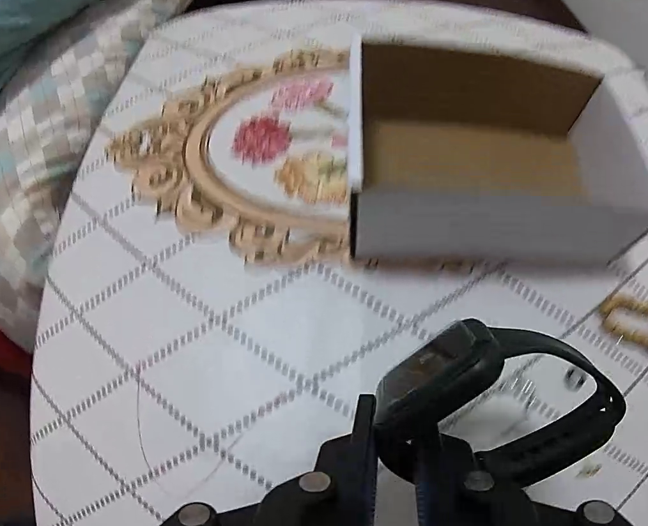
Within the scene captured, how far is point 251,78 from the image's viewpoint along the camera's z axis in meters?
0.30

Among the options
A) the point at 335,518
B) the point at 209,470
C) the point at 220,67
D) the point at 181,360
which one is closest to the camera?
the point at 335,518

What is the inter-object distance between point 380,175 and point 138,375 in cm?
19.1

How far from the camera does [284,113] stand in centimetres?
27.7

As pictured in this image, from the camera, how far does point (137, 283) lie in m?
0.23

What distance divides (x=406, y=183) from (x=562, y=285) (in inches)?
4.65

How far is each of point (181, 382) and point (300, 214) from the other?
0.12m

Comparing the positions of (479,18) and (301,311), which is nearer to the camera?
(301,311)

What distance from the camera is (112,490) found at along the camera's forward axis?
17.5 centimetres

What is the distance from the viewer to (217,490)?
0.17 meters

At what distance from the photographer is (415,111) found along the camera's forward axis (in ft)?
0.85

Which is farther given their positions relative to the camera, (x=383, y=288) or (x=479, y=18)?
(x=479, y=18)

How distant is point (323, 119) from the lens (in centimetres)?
27.2

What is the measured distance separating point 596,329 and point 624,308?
1.20 inches

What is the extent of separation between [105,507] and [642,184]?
14.54 inches

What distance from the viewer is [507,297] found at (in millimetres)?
210

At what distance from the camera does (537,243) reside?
20.1 centimetres

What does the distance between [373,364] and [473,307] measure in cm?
6.5

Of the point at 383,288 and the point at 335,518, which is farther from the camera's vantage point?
the point at 383,288

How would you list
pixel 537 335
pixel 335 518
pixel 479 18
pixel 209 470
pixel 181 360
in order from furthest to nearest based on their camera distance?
pixel 479 18, pixel 181 360, pixel 209 470, pixel 537 335, pixel 335 518

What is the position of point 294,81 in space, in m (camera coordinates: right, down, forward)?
(-0.028, -0.146, 0.292)

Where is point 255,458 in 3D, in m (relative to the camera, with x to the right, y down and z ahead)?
(-0.039, 0.098, 0.182)

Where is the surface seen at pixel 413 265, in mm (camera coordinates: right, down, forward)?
(51, 1, 220)
